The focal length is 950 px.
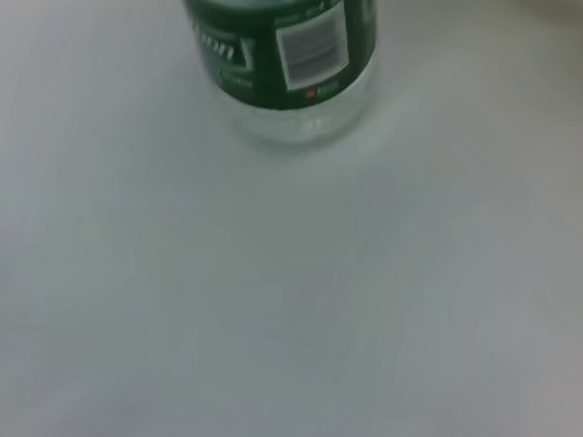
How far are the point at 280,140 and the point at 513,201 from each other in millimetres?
80

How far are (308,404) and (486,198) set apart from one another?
0.298 ft

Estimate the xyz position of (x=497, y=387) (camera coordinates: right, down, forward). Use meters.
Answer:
(0.062, 0.051, 0.291)

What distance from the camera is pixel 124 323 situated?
0.31 m

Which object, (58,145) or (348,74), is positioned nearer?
(348,74)

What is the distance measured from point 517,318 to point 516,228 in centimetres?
3.1

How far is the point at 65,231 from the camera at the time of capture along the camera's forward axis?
0.33 meters

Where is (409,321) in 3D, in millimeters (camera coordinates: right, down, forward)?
(37, 33, 303)

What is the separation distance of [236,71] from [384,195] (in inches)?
2.68

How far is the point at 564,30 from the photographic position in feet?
1.13

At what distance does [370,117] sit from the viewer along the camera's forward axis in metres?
0.34

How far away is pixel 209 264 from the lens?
320 millimetres

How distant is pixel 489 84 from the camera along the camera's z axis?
0.34 metres

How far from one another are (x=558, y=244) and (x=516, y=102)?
0.179 ft

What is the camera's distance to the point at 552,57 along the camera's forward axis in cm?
34.1

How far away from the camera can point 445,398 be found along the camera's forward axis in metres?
0.29

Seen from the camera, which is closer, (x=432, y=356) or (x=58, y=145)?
(x=432, y=356)

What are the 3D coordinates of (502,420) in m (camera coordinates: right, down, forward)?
(0.063, 0.060, 0.286)

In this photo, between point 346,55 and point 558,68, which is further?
point 558,68

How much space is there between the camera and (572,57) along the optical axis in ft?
1.11

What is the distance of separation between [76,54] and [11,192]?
62 millimetres
